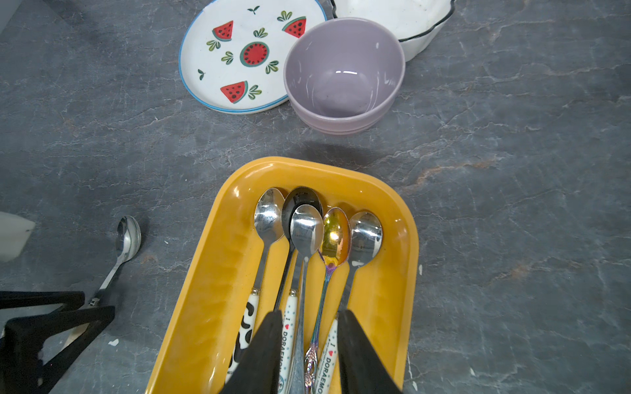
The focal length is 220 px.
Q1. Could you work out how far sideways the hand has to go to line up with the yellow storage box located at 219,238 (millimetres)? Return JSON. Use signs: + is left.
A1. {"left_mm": 81}

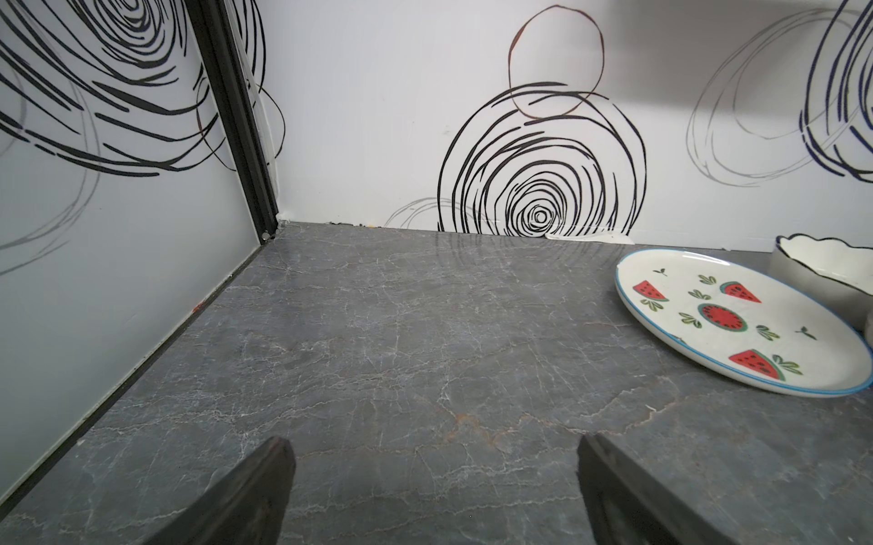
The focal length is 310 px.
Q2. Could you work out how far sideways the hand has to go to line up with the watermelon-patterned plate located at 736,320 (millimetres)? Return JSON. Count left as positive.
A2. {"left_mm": -313}

